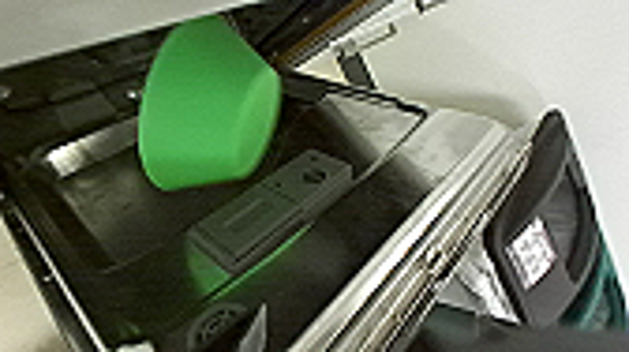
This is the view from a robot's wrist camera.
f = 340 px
Which is at a greater distance from the camera, the surface at <20, 50> or the surface at <555, 84>? Comparing the surface at <20, 50> with the surface at <555, 84>, the object at greater depth is the surface at <555, 84>.
Depth comparison between the surface at <503, 39> and the surface at <350, 320>: which is farther? Between the surface at <503, 39> and the surface at <350, 320>, the greater distance from the camera belongs to the surface at <503, 39>.
So how far away from us is the surface at <65, 16> in this picture (centimeters)? The distance from the camera to the surface at <65, 16> is 10.8 centimetres.
Report the depth value at the surface at <35, 144>. Report lengths in centimeters. The range from the camera to the surface at <35, 144> is 50.8 centimetres.
what is distance of the surface at <518, 282> to the camera
Report lengths in centimeters. The surface at <518, 282> appears at a camera distance of 57.7 centimetres.
Please give distance of the surface at <20, 50> from the surface at <518, 282>. Report lengths in centimeters. The segment joining the surface at <20, 50> and the surface at <518, 282> has a length of 68.1 centimetres.
